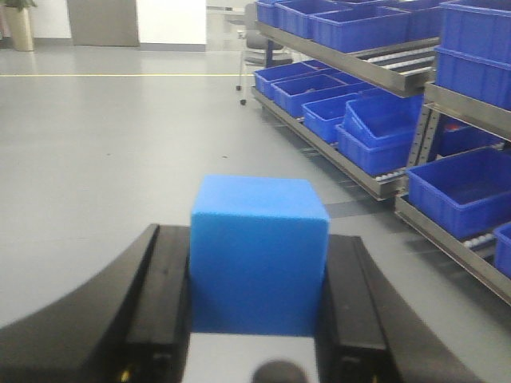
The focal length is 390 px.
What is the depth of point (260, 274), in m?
0.098
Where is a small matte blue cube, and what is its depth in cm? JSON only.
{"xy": [259, 238], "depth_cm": 9.4}
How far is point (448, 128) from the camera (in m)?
2.119
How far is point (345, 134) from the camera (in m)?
2.071
